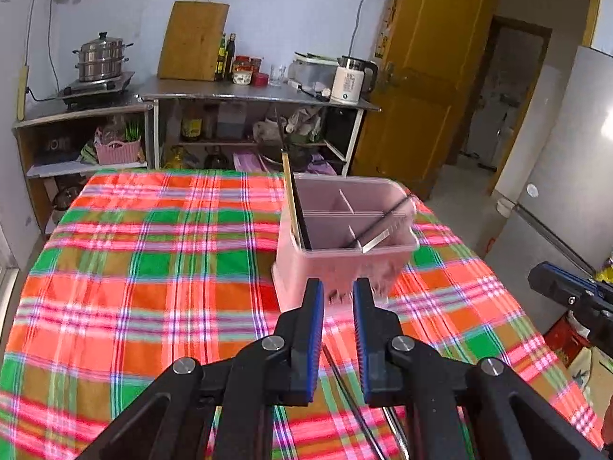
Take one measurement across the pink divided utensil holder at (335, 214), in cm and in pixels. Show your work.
True span ≈ 16.6 cm
Edges: (342, 311), (349, 177)
Span in pixels = √((349 − 342)² + (311 − 177)²) = 134 px
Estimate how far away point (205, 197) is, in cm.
49.4
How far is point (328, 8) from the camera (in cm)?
145.1
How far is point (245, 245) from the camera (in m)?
0.395
